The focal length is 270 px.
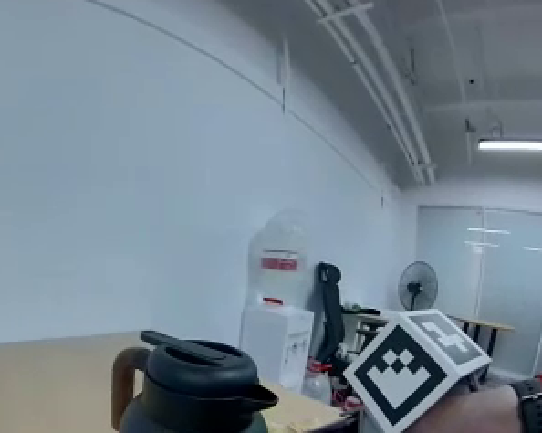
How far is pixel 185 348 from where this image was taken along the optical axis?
0.706 feet

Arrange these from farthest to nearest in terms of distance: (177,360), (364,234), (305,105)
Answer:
(364,234), (305,105), (177,360)

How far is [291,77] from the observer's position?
7.447 ft

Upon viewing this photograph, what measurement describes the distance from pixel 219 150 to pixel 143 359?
139.3 cm

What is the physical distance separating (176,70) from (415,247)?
4.70 meters

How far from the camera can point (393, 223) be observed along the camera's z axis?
14.485ft

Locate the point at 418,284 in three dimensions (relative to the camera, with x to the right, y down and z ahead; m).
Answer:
(2.363, 0.914, 4.416)

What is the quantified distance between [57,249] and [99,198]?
0.854ft

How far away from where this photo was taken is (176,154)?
4.195ft

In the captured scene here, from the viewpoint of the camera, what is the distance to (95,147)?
956 millimetres

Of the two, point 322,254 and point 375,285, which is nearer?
point 322,254

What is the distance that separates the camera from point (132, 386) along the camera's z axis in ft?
0.81

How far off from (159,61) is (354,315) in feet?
8.34

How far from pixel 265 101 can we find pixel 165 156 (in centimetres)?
95.9

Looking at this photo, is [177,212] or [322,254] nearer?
[177,212]

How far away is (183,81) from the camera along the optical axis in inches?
54.13

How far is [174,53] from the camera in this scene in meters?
1.35

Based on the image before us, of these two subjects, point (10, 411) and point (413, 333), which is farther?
point (10, 411)

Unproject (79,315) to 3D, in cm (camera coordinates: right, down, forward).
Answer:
(-68.7, 33.4, 79.9)

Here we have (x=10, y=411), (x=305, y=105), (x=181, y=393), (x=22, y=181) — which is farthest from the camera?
(x=305, y=105)

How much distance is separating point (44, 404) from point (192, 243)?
3.323ft

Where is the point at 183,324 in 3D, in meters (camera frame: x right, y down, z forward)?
(-0.401, 0.507, 1.214)

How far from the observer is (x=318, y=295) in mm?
2385
